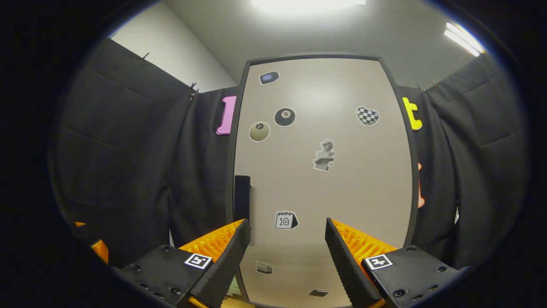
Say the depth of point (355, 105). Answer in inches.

10.8

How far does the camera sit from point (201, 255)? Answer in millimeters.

72

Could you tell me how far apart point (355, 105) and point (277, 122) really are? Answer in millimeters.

167

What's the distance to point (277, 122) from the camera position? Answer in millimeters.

316

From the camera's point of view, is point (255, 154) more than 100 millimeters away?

yes

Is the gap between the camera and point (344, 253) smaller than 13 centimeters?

yes

